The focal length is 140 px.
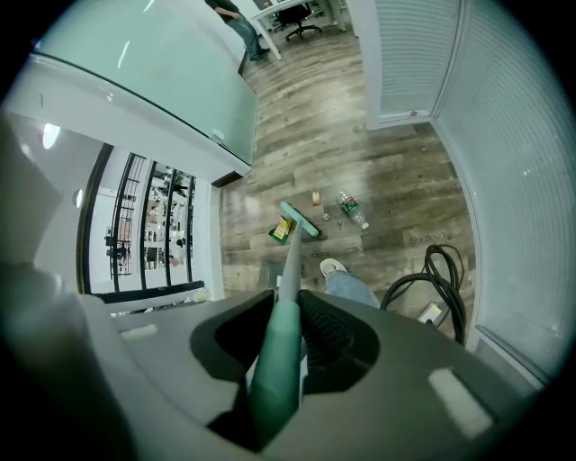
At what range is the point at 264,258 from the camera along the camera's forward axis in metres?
0.867

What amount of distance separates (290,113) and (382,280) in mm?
1324

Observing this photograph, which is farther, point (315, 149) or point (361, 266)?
point (315, 149)

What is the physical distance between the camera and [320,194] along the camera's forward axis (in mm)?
756

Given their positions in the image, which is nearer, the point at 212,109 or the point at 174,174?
the point at 212,109

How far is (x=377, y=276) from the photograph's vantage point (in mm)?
579

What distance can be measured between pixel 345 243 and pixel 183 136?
41.38 inches

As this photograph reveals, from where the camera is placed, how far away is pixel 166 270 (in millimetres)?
737

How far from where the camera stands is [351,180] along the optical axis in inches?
27.16

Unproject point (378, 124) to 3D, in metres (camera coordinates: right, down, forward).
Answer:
(0.539, -0.608, 0.609)

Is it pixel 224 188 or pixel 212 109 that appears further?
pixel 224 188

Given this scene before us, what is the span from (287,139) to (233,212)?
698 mm

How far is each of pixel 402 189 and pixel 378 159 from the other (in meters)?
0.212

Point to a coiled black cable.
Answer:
[432, 278]

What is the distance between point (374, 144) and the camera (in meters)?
0.646

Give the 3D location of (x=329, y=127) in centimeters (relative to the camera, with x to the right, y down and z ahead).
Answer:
(28.0, -66.6, 77.5)

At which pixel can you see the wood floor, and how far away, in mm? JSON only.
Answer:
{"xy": [377, 163], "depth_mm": 634}

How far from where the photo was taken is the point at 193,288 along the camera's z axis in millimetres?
889

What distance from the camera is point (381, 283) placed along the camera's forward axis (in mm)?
567

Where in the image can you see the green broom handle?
[274, 384]
